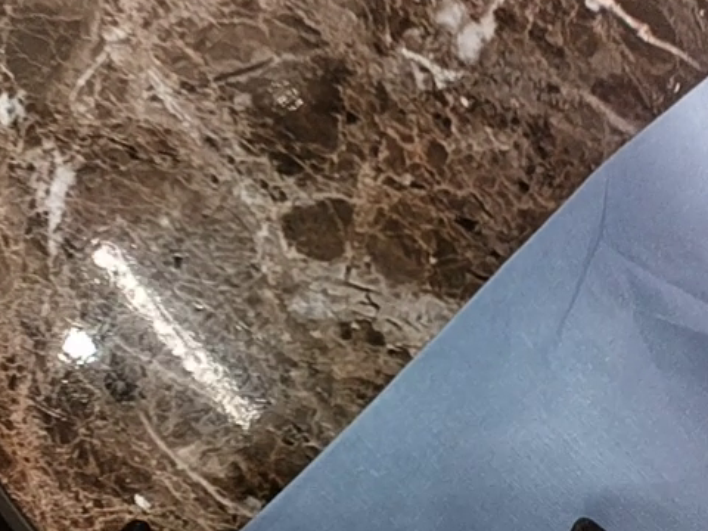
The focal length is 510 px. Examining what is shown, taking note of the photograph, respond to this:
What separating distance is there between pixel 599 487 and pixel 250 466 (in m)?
0.09

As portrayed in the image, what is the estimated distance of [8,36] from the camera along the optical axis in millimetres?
137

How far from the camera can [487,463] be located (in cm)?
11.1

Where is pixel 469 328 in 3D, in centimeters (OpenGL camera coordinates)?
(2.7, -1.4, -11.5)

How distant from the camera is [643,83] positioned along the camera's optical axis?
118 mm

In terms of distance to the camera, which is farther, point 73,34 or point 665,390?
point 73,34

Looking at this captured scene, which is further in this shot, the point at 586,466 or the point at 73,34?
the point at 73,34

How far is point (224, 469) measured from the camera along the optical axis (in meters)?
0.12

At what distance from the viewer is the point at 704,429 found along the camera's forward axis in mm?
107

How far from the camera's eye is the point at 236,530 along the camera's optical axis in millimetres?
116

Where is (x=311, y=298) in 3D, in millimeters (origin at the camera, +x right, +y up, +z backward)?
(-10, -8, -120)

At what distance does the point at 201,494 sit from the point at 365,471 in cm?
4.4

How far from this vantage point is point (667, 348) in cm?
11.0

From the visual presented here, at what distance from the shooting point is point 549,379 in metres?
0.11

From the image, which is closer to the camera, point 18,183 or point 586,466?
point 586,466

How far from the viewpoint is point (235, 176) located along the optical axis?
12.4 cm

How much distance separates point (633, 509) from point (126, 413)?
136 mm

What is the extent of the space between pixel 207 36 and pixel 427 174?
0.241 ft

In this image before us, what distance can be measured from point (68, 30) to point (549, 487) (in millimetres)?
194

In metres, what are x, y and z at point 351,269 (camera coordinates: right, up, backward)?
(-0.001, -0.001, -0.120)

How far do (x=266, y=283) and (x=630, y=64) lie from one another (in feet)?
0.38
